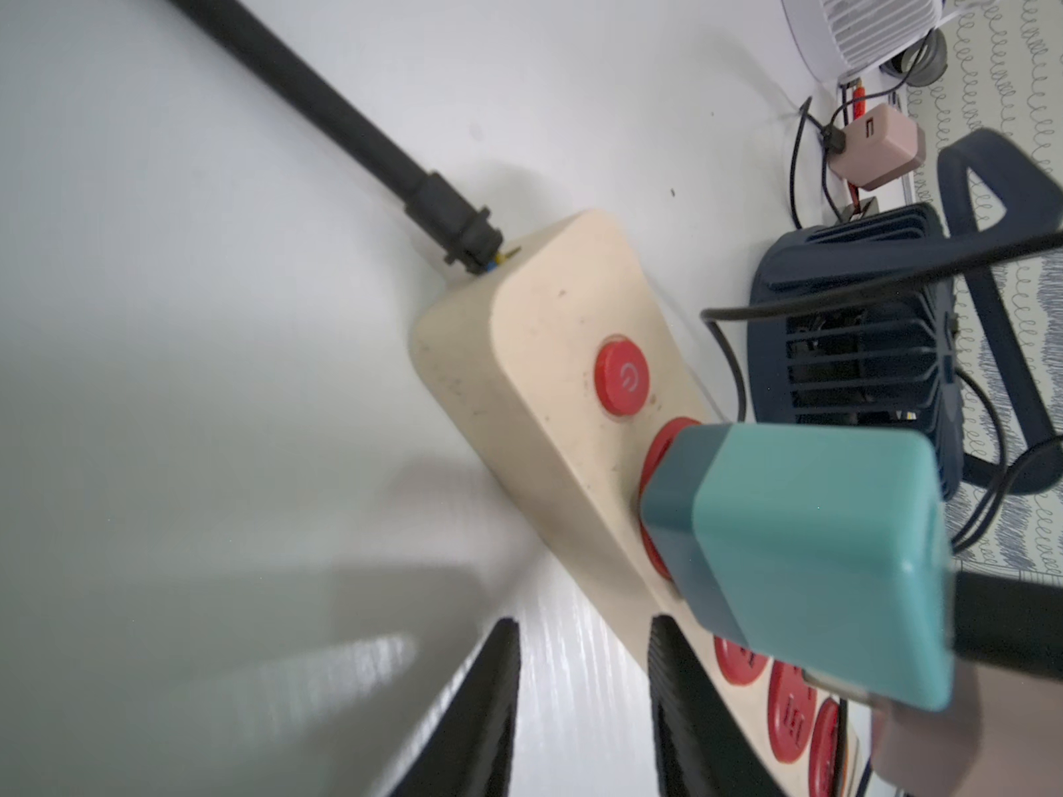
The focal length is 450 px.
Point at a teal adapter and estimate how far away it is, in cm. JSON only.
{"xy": [790, 519], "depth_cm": 6.8}
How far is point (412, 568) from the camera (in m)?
0.089
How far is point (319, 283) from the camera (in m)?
0.080
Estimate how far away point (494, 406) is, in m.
0.083
